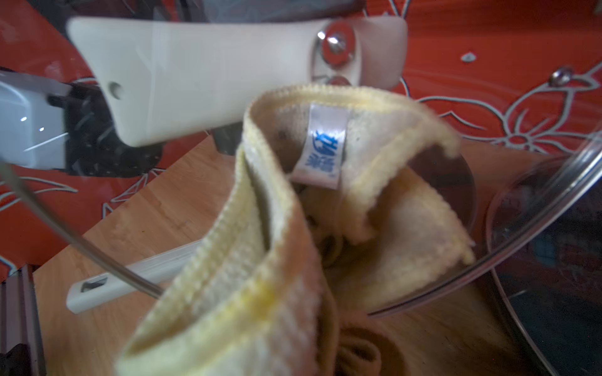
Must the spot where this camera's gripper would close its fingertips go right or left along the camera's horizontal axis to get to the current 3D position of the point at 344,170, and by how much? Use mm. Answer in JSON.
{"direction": "right", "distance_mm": 19}

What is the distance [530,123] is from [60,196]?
97.7 cm

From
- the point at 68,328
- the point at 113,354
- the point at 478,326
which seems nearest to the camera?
the point at 478,326

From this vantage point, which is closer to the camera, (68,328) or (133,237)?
(68,328)

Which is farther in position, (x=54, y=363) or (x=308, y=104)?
(x=54, y=363)

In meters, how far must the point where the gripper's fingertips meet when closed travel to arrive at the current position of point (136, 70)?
0.127

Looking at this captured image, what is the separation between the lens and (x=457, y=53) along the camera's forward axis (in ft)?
1.215

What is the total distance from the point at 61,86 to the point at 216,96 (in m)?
0.142

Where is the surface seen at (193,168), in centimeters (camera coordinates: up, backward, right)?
(3.7, -58.6, -28.2)

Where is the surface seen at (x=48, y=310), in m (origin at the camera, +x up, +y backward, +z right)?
(-0.218, -0.385, -0.452)

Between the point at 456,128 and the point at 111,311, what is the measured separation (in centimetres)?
72.3

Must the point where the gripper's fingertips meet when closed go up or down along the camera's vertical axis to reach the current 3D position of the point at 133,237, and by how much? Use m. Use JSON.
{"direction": "down", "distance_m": 0.060}

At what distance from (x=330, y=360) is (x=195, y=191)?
522mm

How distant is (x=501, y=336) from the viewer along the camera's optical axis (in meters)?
0.230

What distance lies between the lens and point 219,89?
0.110 meters

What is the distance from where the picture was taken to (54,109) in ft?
0.511

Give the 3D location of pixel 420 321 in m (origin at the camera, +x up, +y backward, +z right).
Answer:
(-0.156, -0.255, 0.153)

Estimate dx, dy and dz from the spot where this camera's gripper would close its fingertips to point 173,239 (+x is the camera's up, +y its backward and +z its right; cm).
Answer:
(-5.7, -33.7, -24.9)

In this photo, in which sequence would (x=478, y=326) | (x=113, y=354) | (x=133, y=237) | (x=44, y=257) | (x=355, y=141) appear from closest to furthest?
(x=355, y=141)
(x=478, y=326)
(x=113, y=354)
(x=133, y=237)
(x=44, y=257)

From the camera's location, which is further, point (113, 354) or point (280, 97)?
point (113, 354)

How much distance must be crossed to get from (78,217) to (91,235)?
0.082 m

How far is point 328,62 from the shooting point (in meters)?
0.109

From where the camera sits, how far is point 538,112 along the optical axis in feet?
1.153

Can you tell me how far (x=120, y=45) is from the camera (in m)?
0.096

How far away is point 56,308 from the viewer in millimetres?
384

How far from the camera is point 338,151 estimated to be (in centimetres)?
8.9

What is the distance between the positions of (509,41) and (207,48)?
45.9cm
